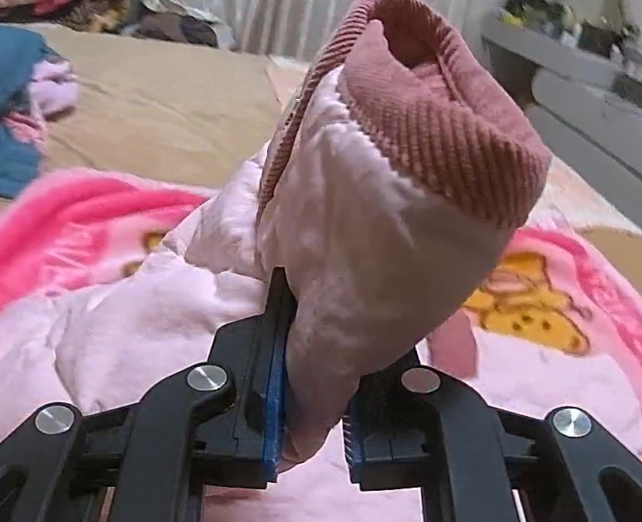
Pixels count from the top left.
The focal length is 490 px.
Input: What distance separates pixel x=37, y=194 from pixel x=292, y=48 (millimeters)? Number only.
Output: 2276
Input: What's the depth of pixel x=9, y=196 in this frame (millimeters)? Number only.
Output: 606
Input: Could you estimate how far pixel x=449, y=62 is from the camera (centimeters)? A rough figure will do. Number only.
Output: 9
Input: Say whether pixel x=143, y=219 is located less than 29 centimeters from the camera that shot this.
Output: nope
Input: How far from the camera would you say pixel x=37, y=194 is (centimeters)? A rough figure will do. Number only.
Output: 56
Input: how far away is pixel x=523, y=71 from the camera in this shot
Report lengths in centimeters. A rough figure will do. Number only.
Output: 250
